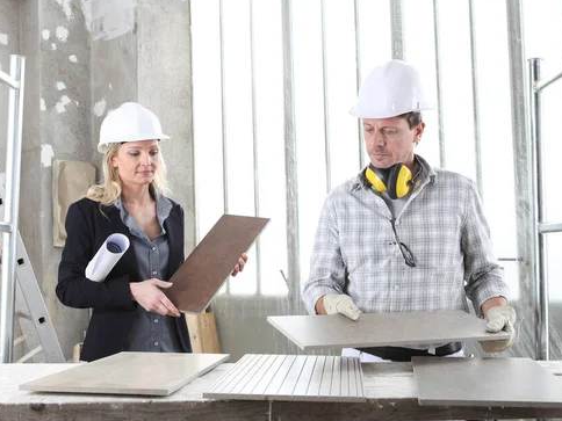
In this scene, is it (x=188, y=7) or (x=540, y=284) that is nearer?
(x=540, y=284)

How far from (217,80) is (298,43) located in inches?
30.8

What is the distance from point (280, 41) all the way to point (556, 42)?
74.4 inches

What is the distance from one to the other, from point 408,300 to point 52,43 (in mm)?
3492

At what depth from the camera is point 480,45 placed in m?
3.67

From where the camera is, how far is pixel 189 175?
4879mm

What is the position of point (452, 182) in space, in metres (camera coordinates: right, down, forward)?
(0.59, -0.10, 2.16)

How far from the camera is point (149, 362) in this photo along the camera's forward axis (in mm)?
1595

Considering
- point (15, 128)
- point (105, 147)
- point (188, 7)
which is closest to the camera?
point (15, 128)

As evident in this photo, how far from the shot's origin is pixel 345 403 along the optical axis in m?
1.24

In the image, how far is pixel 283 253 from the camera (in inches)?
175

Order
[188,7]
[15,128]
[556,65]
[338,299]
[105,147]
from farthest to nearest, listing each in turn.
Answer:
[188,7], [556,65], [105,147], [15,128], [338,299]

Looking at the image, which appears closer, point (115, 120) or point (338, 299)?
point (338, 299)

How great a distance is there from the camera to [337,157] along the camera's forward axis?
14.0 ft

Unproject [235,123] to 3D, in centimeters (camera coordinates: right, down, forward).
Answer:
(-35, -66, 477)

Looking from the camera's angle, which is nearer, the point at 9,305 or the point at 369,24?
the point at 9,305

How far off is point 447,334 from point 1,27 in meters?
4.02

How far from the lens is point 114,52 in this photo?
4613 millimetres

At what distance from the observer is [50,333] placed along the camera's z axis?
270 centimetres

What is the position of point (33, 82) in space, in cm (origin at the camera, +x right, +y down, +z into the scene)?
(-174, -90, 440)

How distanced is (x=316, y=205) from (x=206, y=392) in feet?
10.3

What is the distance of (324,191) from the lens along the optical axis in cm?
430

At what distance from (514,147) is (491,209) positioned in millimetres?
373
